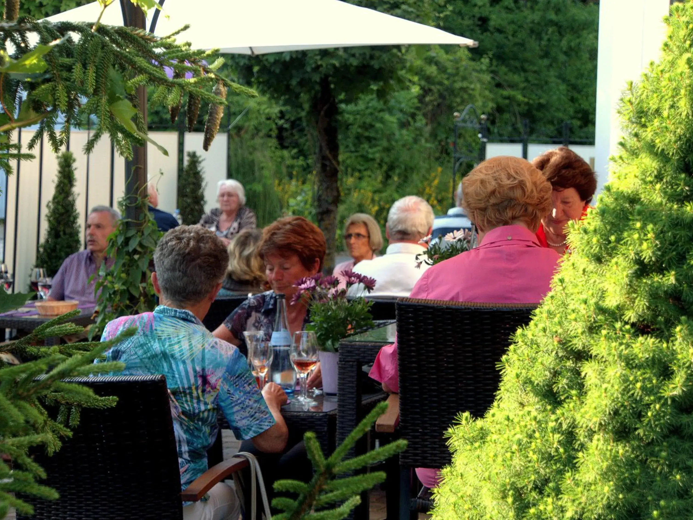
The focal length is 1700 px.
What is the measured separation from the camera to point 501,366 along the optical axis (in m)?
3.11

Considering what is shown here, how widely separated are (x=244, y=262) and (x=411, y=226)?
1439 millimetres

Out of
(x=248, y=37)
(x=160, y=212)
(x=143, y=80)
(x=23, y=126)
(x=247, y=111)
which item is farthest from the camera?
(x=247, y=111)

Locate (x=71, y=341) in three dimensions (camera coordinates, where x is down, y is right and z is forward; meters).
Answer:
(0.47, -1.60, 9.90)

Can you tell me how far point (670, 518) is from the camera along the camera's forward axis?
2.32m

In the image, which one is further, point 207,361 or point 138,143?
point 207,361

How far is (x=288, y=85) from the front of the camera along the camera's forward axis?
1706 cm

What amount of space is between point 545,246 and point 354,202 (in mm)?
22261

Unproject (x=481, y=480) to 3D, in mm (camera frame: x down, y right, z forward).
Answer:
(352, 216, 2723)

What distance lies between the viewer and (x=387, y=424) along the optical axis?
5.08 metres

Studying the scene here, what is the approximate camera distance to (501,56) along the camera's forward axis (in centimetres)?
4109

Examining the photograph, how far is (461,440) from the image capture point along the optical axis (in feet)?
9.81

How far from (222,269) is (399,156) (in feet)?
95.4

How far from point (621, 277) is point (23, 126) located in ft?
2.83

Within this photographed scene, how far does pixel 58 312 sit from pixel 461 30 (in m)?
30.7

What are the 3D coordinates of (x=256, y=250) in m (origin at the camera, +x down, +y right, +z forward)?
(-0.05, -0.49, 9.31)

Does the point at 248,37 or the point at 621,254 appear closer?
the point at 621,254

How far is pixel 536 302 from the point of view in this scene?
510 cm

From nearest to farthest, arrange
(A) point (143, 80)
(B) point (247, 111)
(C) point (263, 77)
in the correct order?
(A) point (143, 80), (C) point (263, 77), (B) point (247, 111)

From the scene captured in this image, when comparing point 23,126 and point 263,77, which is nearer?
point 23,126

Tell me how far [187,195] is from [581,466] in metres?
20.2

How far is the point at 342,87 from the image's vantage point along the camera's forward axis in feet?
54.0

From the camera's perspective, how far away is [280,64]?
647 inches
